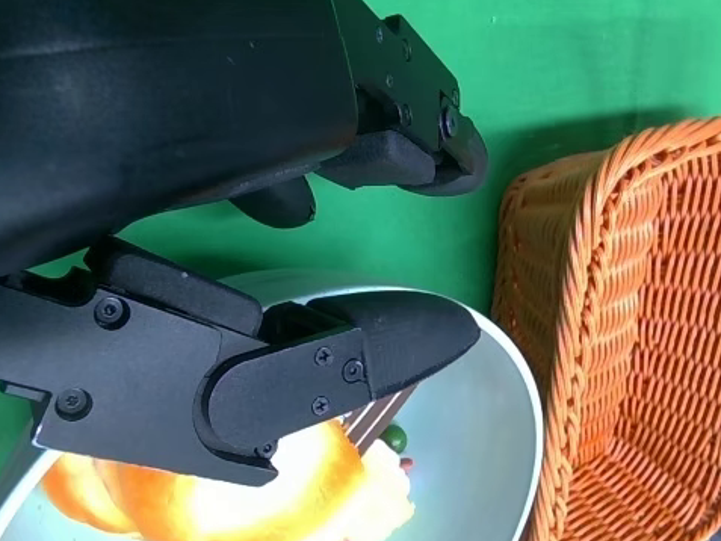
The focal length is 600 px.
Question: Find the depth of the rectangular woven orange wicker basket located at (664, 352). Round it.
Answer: 15 inches

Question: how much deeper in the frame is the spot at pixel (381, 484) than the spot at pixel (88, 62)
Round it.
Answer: 7 inches

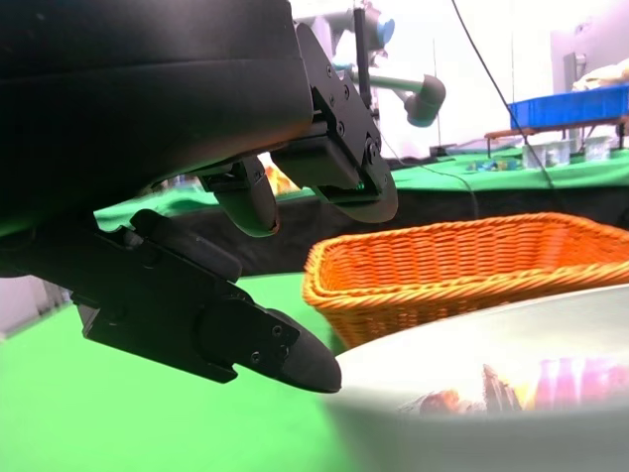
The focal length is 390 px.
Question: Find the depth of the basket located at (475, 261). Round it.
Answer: 17 inches

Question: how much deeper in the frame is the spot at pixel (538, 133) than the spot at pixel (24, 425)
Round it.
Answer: 26 inches

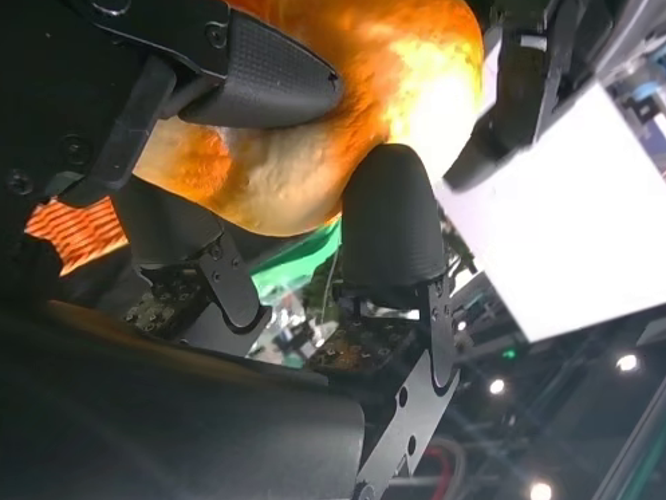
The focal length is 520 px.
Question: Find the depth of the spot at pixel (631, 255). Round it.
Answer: 83 inches

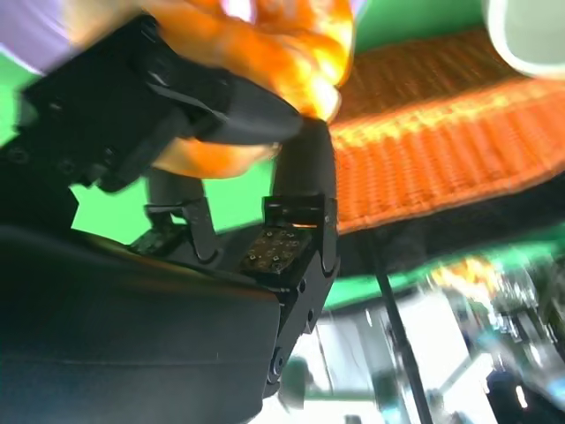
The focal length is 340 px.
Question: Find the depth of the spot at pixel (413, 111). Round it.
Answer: 8 inches

